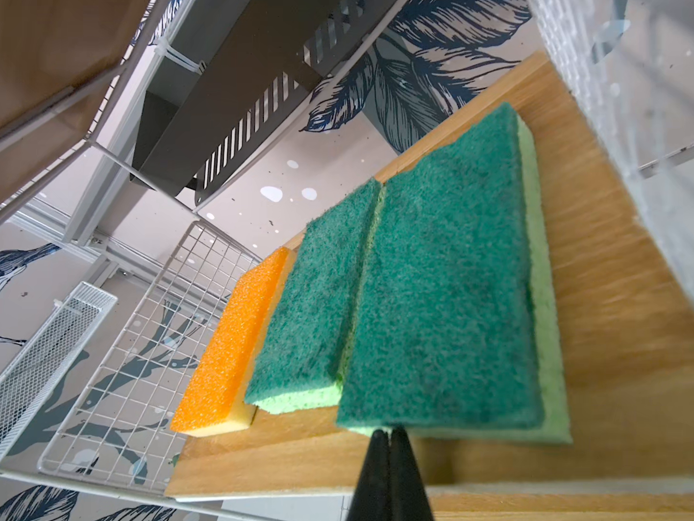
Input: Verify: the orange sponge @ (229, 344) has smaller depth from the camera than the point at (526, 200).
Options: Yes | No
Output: No
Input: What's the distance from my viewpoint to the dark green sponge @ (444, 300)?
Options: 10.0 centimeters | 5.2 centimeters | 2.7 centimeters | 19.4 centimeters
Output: 10.0 centimeters
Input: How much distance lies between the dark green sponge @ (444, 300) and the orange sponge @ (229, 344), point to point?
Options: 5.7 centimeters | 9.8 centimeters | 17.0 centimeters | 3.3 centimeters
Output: 17.0 centimeters
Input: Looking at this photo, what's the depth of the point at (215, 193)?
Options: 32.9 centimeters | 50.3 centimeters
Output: 32.9 centimeters
